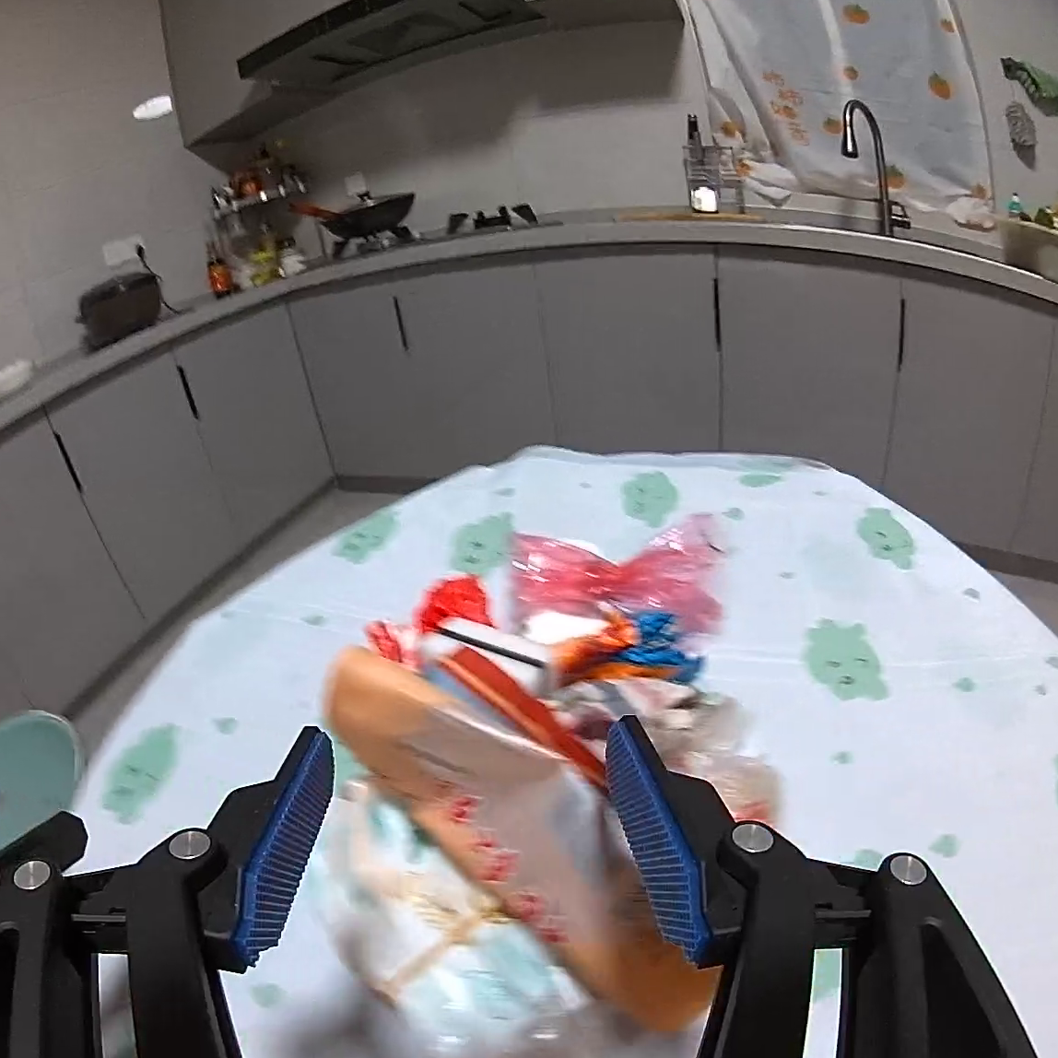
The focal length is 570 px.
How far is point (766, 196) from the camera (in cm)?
117.6
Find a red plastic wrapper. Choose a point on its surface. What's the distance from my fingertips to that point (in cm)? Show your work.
Where the fingertips would meet: pixel (468, 748), depth: about 12.9 cm
Red plastic wrapper: pixel (555, 577), depth: about 29.0 cm
Ahead = object depth - fingertip depth = 29.0 - 12.9 = 16.1 cm
Right of the fingertips: about 4.6 cm
Down from the fingertips: about -4.4 cm
Straight-line distance = sqrt(ahead^2 + right^2 + down^2) = sqrt(16.1^2 + 4.6^2 + (-4.4)^2) = 17.3 cm
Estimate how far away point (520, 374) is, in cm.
136.0
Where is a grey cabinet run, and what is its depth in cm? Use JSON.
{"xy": [627, 319], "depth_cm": 114.6}
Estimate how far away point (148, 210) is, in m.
1.468
